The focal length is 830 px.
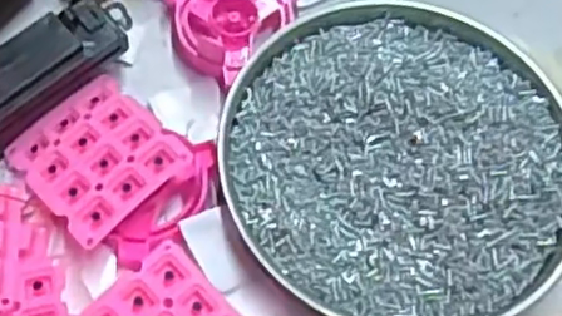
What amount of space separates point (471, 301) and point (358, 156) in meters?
0.067

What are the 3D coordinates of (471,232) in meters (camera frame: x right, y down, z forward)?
(0.069, 0.027, 0.308)

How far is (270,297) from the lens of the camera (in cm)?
30.4

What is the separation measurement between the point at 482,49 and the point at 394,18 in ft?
0.125

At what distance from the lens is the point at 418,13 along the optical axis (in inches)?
13.72

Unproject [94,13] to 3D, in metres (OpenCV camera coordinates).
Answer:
(-0.072, -0.056, 0.314)

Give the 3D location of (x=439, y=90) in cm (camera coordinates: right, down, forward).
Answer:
(6.0, -2.6, 31.9)

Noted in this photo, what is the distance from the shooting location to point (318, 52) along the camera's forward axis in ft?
1.094

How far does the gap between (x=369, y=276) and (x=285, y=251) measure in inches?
1.28

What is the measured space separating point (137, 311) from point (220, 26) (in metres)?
0.121

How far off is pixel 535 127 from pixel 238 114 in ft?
0.375

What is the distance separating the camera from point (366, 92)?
318 millimetres

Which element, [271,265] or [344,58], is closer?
[271,265]

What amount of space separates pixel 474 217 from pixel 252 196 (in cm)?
8.2

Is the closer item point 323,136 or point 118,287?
point 118,287

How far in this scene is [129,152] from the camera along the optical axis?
0.301 meters

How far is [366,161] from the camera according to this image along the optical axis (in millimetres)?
316

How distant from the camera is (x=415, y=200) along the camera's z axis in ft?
1.021

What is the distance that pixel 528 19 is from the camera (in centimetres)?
37.8

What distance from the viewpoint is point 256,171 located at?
12.19 inches

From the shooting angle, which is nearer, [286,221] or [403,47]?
[286,221]
